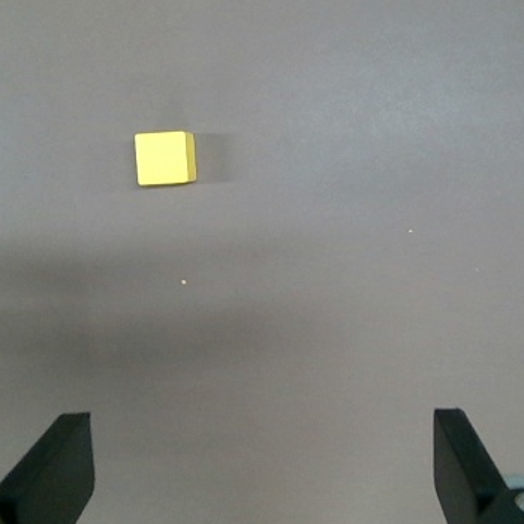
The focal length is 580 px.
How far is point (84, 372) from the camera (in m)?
0.63
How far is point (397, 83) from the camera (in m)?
0.60
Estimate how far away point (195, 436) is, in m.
0.64
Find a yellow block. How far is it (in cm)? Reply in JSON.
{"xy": [163, 154], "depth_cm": 56.0}
